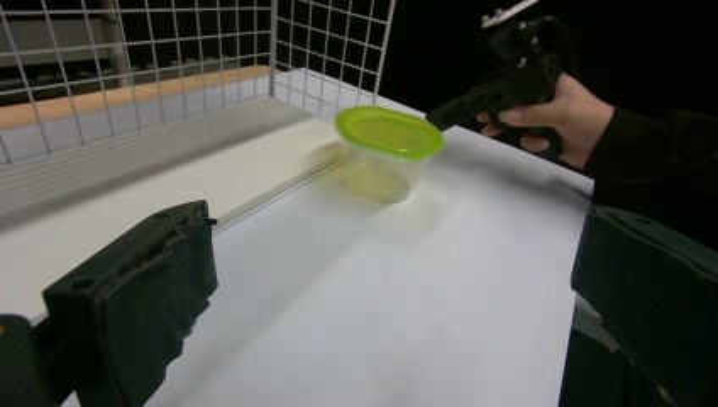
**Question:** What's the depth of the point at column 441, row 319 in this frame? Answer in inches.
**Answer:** 9.9 inches.

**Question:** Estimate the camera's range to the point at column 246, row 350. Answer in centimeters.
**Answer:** 20.9 centimeters.

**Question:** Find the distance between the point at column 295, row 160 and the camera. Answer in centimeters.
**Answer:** 36.2 centimeters.

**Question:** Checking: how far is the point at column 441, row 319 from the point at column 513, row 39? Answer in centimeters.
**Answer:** 28.1 centimeters.

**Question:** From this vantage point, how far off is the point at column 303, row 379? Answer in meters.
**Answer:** 0.201 meters.

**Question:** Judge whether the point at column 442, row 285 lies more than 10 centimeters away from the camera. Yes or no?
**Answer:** Yes.

